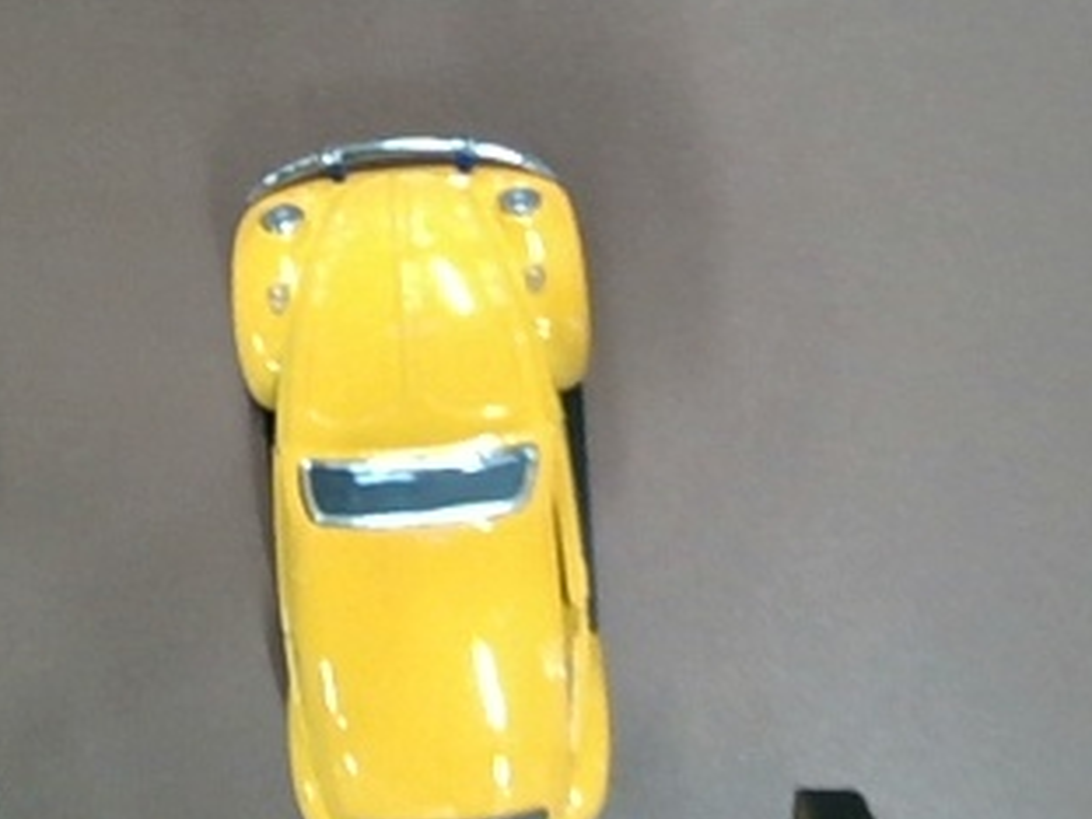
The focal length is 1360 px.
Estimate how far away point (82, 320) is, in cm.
19.5
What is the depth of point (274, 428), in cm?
18.7
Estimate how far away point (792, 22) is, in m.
0.19
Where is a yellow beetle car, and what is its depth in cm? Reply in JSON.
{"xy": [404, 267], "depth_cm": 17.2}
